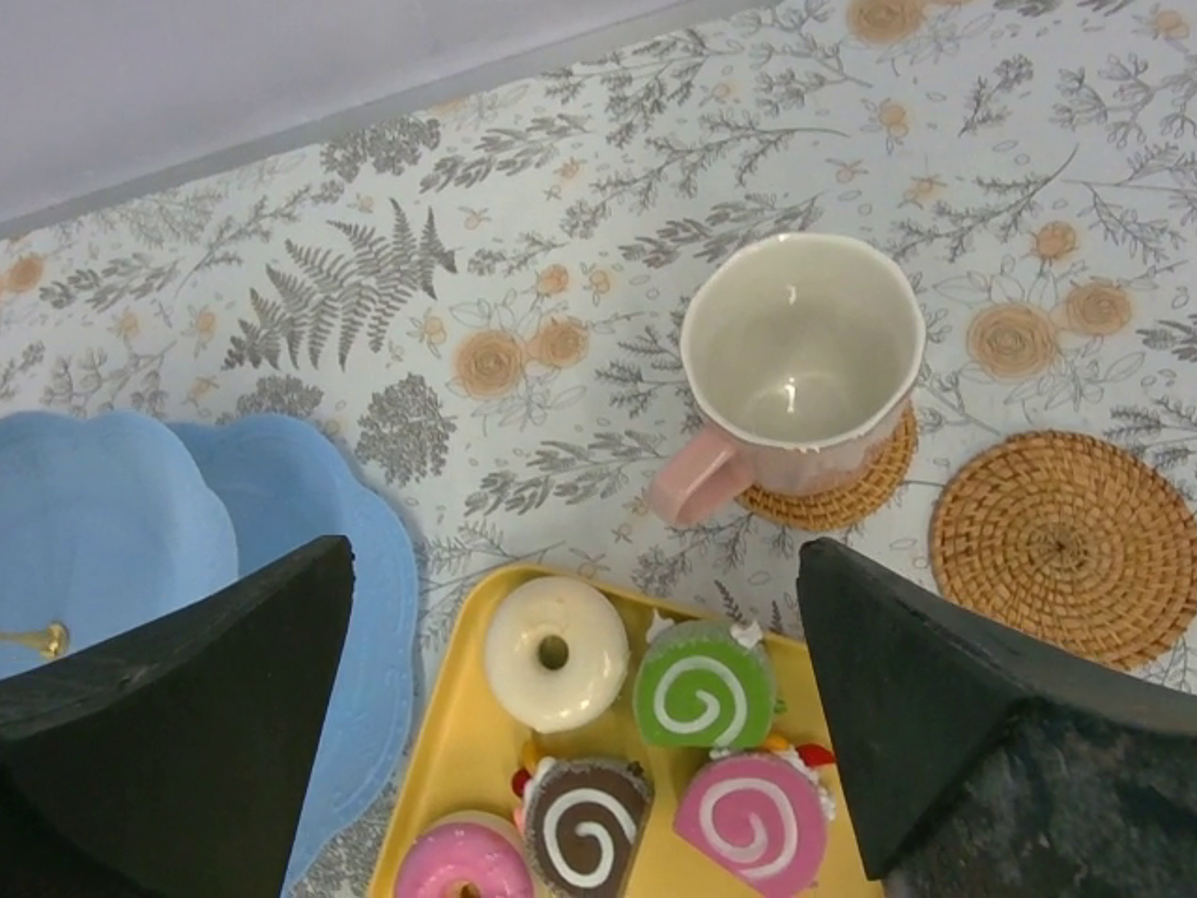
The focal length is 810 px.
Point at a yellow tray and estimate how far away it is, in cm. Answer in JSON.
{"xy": [468, 739], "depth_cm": 39.0}
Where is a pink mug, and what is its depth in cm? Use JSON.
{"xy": [805, 335], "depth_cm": 34.8}
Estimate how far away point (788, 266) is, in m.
0.30
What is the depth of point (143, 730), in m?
0.08
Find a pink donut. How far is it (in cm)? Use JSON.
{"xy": [468, 852], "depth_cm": 34.5}
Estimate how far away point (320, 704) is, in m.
0.13
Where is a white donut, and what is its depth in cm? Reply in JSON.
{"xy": [556, 612], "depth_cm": 36.6}
